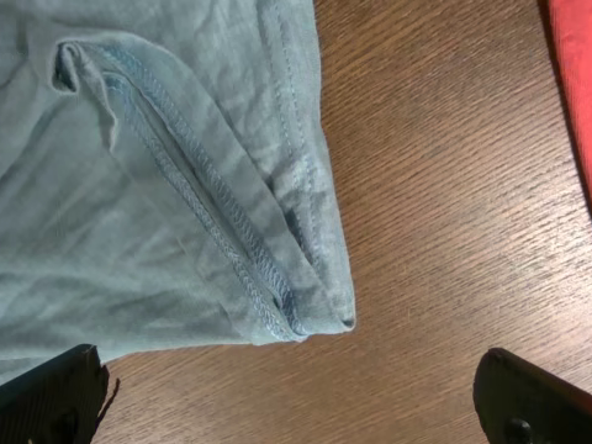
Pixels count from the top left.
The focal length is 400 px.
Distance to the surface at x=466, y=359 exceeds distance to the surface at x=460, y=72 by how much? roughly 1.3 inches
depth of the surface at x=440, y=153 roughly 6.4 inches
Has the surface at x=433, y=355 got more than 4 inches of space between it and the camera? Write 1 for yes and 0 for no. 1
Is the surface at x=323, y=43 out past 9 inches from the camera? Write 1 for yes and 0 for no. 0
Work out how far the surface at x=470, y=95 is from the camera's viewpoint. roughly 6.1 inches
